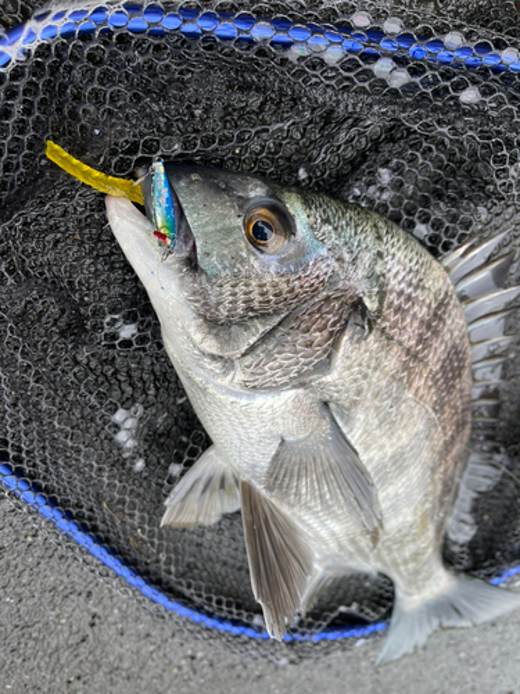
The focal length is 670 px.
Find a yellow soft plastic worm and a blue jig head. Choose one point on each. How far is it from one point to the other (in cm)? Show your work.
Yellow soft plastic worm: pixel (94, 175), depth ≈ 33.6 cm
Blue jig head: pixel (162, 204), depth ≈ 31.9 cm
Offset in the image plane ≈ 4.1 cm
Depth offset = 33.6 - 31.9 = 1.7 cm
Distance = √(offset in the image plane² + depth offset²) = √(4.1² + 1.7²) = 4.4 cm
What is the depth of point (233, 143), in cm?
38.1
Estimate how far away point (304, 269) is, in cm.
36.2
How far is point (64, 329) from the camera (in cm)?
41.2
